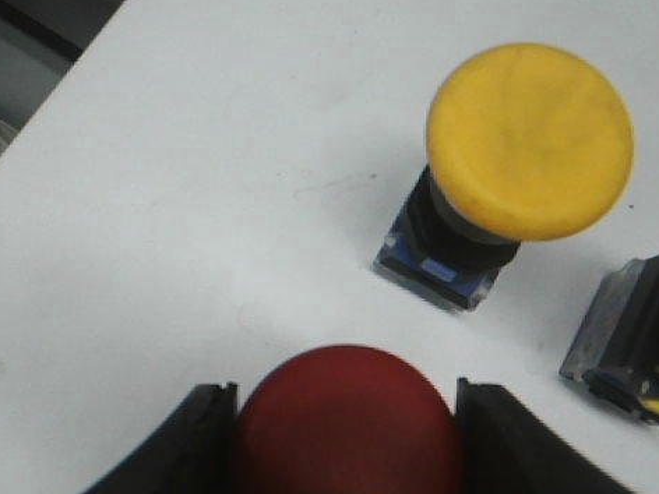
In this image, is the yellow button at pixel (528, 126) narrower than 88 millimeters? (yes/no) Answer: Yes.
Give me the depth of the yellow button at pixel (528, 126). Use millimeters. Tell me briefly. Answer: From the lens, the yellow button at pixel (528, 126) is about 123 millimeters away.
